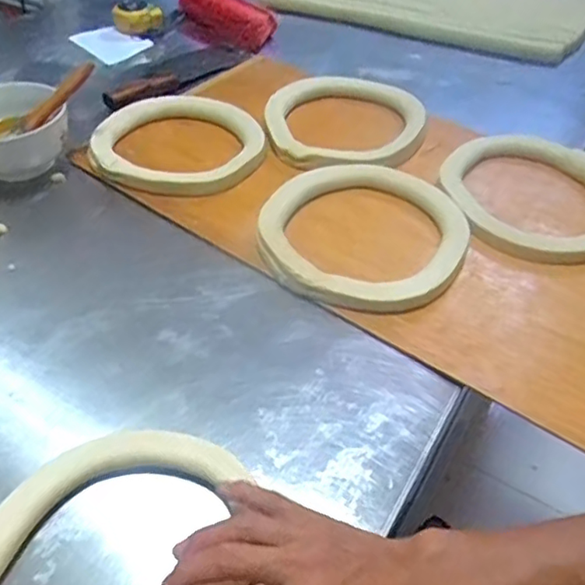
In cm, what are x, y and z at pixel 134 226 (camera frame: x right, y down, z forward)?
(-19.2, -8.0, 72.5)

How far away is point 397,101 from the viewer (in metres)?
0.886

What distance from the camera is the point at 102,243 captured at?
0.702m

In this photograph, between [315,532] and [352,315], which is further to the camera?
[352,315]

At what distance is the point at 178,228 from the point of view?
71.5 cm

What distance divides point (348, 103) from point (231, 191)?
281mm

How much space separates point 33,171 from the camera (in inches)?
31.45

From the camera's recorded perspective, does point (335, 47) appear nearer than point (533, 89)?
No

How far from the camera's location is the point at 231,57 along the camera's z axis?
1047 mm

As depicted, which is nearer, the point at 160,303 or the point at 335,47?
the point at 160,303

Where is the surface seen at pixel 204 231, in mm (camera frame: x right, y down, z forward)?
(-105, -73, 712)

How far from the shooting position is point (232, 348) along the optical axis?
1.890 ft

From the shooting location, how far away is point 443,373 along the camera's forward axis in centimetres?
54.9

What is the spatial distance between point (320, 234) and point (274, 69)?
440 millimetres

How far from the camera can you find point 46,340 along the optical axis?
0.592 m

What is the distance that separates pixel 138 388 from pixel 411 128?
1.734 feet

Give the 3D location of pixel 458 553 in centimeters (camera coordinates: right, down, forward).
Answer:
(10.7, 16.8, 38.4)

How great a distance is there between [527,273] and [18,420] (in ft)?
1.722

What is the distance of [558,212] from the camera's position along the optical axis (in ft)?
2.341

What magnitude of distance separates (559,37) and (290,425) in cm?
85.8

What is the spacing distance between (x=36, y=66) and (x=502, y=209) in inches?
33.30

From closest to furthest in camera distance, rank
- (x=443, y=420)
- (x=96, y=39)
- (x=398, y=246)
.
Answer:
(x=443, y=420) < (x=398, y=246) < (x=96, y=39)

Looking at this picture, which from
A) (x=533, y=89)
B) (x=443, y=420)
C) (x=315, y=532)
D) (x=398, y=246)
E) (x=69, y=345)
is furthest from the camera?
(x=533, y=89)
